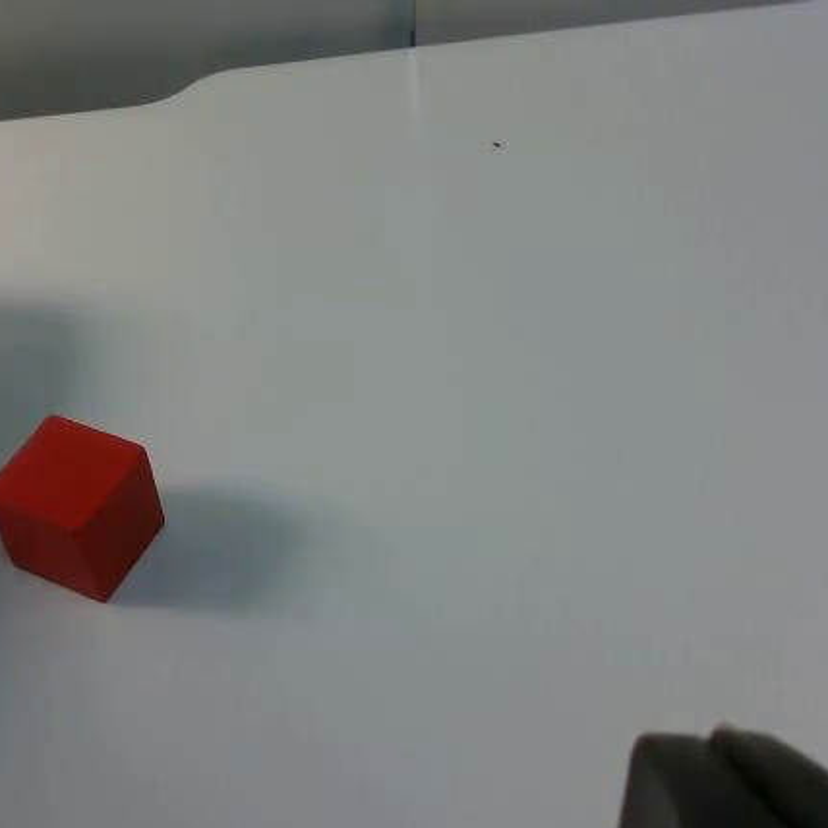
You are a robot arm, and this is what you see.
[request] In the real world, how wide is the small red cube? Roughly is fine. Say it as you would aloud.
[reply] seven centimetres
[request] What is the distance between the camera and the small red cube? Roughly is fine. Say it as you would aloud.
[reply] forty-seven centimetres
